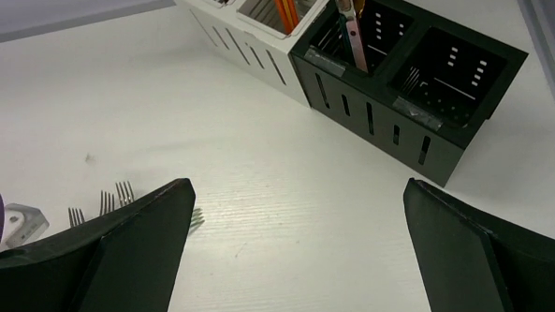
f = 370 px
For the black caddy seen at [402, 109] to get to the white caddy seen at [254, 35], it must be dragged across the image to the left.
In this shot, the vertical image direction of the black caddy seen at [402, 109] with respect to the white caddy seen at [254, 35] is down.
